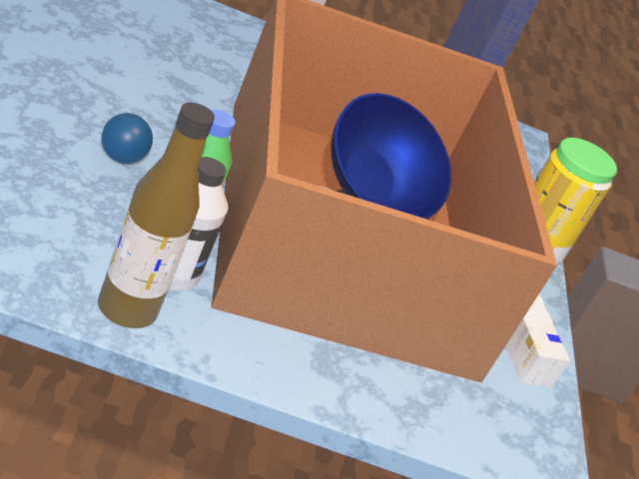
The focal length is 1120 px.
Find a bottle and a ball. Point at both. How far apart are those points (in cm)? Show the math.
Bottle: pixel (157, 226), depth ≈ 98.7 cm
Ball: pixel (127, 138), depth ≈ 122.0 cm
Offset in the image plane ≈ 11.9 cm
Depth offset = 122.0 − 98.7 = 23.3 cm
Distance = √(offset in the image plane² + depth offset²) = √(11.9² + 23.3²) = 26.2 cm
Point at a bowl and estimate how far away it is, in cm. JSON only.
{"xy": [390, 156], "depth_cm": 131.5}
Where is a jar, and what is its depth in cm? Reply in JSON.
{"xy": [572, 190], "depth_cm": 134.6}
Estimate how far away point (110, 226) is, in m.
1.166
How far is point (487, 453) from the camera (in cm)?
110.8
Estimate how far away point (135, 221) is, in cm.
99.5
